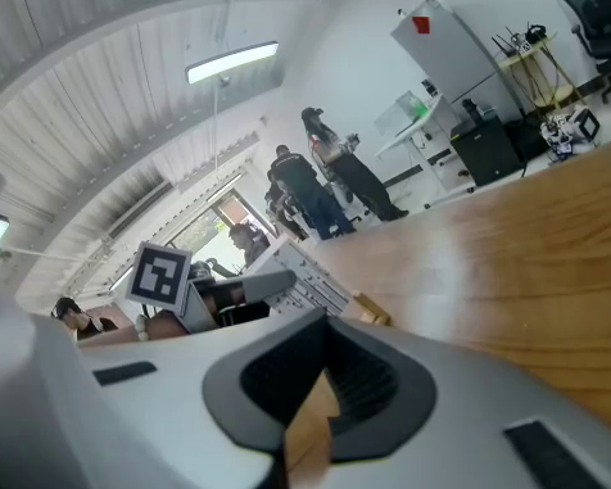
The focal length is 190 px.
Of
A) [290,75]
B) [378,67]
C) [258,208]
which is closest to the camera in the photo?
[378,67]

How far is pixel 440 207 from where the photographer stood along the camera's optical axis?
1.152 ft

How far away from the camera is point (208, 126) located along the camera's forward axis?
9.119 feet

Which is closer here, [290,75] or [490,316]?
[490,316]

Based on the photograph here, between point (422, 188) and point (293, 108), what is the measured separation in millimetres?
2745

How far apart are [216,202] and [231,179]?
0.689m

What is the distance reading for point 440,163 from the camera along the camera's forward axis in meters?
2.044

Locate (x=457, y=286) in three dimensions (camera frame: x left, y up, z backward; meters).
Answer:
(-0.195, -0.063, -0.211)

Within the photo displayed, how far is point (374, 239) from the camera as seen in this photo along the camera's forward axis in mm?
498

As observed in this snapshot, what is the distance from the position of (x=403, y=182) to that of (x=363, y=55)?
6.282 feet

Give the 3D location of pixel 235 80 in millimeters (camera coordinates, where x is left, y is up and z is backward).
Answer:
(1141, 2416, -2243)

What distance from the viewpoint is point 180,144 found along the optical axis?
266.3cm

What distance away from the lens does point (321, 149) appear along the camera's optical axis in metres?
1.839

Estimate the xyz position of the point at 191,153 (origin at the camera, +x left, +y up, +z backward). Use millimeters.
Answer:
(2154, 1604, -3118)

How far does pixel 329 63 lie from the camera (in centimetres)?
202.9

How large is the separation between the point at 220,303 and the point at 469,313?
0.916 ft

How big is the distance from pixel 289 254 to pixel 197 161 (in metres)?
4.225

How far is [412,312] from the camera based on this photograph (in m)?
0.247

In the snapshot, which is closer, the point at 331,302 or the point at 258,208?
the point at 331,302

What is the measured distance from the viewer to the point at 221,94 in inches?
91.75

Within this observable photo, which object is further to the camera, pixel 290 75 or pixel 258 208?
pixel 258 208

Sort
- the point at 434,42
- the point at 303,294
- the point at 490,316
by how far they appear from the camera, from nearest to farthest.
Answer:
the point at 490,316 → the point at 303,294 → the point at 434,42

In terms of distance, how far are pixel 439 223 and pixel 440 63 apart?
179.4 cm
